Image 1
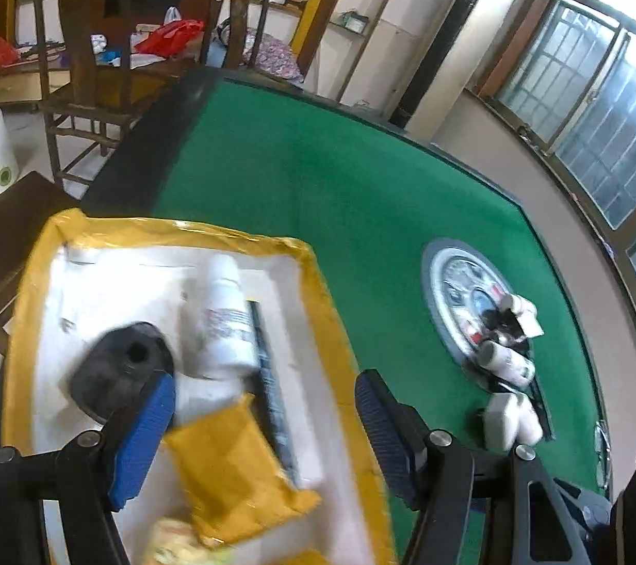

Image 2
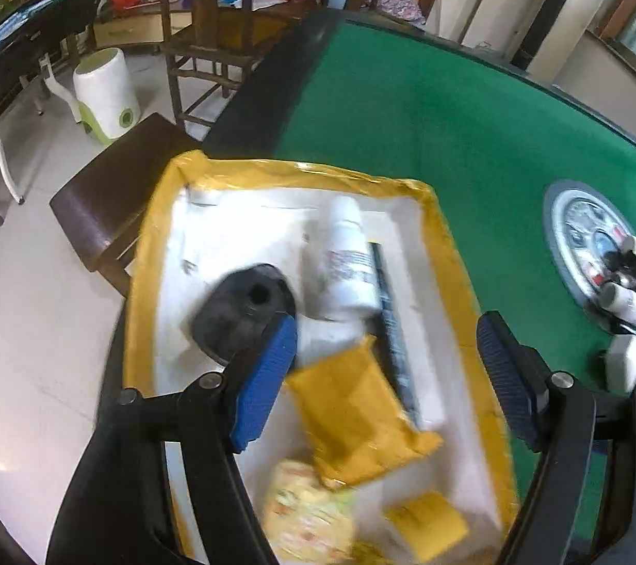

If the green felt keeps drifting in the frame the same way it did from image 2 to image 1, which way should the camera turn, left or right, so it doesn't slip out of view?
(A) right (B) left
B
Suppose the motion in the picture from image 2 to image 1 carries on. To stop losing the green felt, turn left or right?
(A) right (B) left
B
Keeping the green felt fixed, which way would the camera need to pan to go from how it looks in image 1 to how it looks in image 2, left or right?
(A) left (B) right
A
